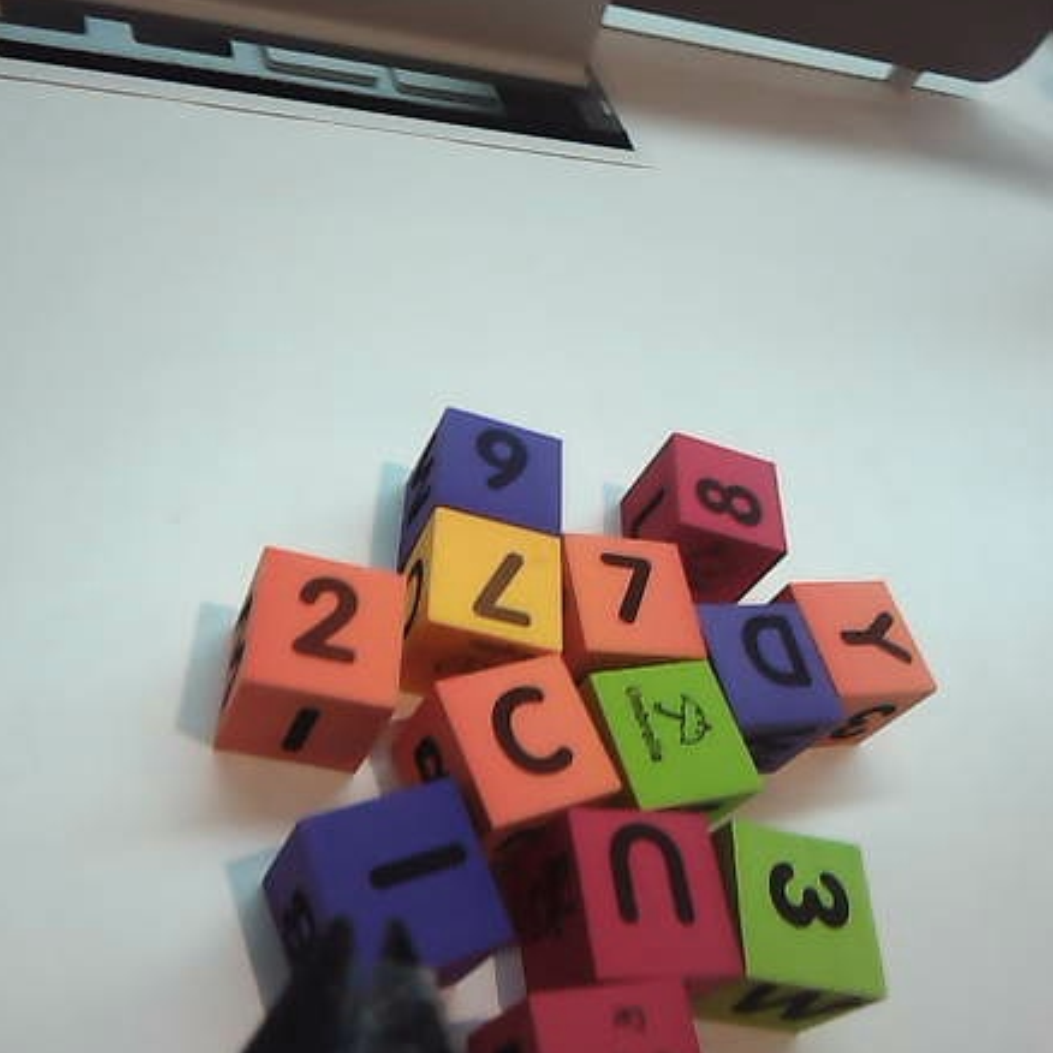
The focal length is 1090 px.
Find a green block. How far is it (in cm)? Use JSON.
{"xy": [799, 895], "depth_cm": 35.4}
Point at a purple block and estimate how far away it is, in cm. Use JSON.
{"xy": [397, 854], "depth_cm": 31.5}
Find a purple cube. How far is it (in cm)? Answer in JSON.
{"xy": [763, 650], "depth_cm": 41.3}
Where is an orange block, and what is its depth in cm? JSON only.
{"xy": [313, 669], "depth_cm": 34.0}
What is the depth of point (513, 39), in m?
0.699
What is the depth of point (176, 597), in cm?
39.5
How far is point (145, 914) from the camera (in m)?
0.329
